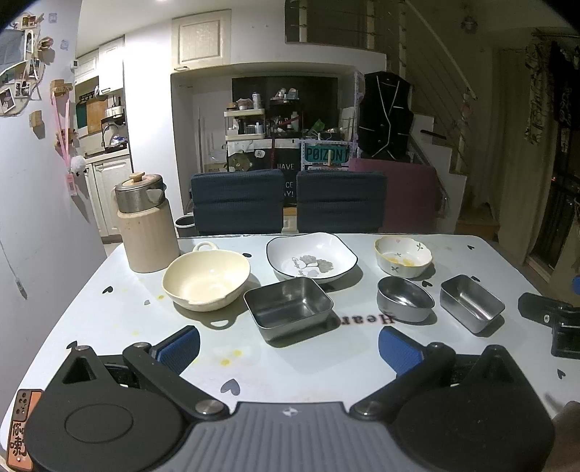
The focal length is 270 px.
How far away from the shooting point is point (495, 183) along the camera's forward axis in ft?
7.625

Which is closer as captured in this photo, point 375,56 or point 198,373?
point 198,373

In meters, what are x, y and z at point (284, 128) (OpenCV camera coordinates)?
(-0.050, -1.156, 2.093)

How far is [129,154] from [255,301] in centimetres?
229.2

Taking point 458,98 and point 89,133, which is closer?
point 458,98

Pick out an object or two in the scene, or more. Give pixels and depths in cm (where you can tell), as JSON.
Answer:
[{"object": "white dish", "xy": [311, 257], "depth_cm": 68.3}, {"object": "dark panel", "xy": [286, 178]}, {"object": "oval metal bowl", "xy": [405, 298]}, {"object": "beige jug", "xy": [147, 224], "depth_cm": 56.4}, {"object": "table", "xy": [108, 320], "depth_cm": 46.8}, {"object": "square metal dish", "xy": [288, 306], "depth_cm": 52.4}]

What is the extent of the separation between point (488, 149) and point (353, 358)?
118.22 inches

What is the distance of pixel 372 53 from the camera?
157.8cm

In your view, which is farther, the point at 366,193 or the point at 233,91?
the point at 233,91

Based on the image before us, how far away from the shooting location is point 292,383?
373 mm

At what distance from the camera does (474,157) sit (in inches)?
85.45

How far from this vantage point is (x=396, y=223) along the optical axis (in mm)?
2141

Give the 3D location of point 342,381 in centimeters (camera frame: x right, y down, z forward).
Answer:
(7.8, 17.3, 37.4)

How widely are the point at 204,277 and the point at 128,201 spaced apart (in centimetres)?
25.8

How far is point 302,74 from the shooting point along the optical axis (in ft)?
6.612

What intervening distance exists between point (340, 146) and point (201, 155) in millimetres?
1335

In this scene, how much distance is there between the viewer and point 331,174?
3.451 ft

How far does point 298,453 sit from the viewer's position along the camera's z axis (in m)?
0.045
